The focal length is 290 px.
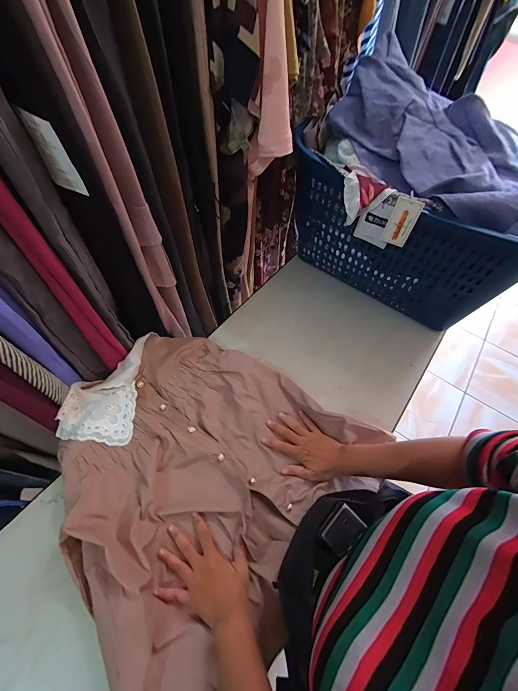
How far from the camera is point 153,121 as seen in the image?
0.386 metres

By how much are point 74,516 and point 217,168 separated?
0.621 metres

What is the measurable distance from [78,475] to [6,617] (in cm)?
19.9

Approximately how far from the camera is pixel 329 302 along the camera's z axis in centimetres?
78.8

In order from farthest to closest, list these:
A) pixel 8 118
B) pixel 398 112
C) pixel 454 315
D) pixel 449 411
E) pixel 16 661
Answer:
1. pixel 449 411
2. pixel 454 315
3. pixel 398 112
4. pixel 16 661
5. pixel 8 118

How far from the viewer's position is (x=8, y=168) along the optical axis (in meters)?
0.306

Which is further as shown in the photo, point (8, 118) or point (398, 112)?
point (398, 112)

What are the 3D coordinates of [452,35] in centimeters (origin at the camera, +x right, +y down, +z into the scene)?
(54.6, -87.4, 81.5)

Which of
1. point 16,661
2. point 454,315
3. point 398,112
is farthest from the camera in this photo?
point 454,315

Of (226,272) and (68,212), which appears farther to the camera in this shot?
(226,272)

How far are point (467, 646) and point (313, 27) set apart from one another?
76.1 cm

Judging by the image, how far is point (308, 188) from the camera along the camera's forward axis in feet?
2.052

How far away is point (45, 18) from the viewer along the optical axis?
0.876 feet

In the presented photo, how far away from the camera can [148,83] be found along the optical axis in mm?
356

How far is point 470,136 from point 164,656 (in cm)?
96.4

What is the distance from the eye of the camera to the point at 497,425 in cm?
137.9

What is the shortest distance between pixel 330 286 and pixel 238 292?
266mm

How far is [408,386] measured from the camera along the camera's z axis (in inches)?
25.66

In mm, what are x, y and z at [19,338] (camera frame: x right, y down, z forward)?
(-346, -10, 418)

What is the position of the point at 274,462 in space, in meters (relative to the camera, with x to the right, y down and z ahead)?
(0.030, 0.223, 0.548)

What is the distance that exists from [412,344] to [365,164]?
41.0 centimetres

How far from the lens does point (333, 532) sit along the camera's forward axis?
0.363 m

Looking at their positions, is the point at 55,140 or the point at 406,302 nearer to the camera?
the point at 55,140
